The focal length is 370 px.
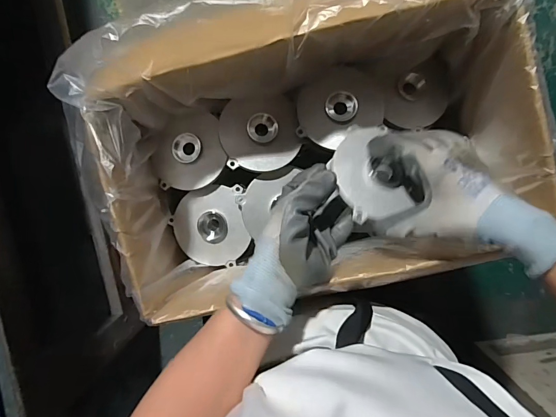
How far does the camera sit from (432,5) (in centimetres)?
35.0

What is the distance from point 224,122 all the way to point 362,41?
194 mm

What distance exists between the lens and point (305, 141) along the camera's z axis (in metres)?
0.49

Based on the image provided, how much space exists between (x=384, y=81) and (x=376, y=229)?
0.21m

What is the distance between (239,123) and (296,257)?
0.22 metres

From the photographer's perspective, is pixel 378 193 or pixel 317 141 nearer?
pixel 378 193

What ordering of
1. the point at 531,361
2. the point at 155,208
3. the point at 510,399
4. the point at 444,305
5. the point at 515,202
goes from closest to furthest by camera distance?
the point at 510,399, the point at 515,202, the point at 155,208, the point at 531,361, the point at 444,305

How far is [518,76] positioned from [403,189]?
158 millimetres

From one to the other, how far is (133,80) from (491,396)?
40.1 cm

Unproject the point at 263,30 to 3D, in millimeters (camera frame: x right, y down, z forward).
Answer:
(-14, -171, 345)

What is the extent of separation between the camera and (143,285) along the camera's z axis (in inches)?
16.10

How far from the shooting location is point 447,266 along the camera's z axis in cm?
39.0

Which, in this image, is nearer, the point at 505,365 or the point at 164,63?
the point at 164,63

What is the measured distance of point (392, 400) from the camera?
0.816 feet

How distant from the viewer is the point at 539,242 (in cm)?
29.9

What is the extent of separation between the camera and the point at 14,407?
0.61 metres

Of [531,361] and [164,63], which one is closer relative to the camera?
[164,63]

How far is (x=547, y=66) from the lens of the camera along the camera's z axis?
1205mm

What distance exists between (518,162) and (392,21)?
20.1 cm

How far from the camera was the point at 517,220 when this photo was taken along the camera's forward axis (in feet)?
1.02

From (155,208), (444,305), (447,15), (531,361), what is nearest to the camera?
(447,15)

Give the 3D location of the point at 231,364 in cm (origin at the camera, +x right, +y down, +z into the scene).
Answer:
(-3.9, 12.9, 31.7)

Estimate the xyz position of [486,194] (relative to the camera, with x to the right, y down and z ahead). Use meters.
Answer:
(0.174, -0.012, 0.318)
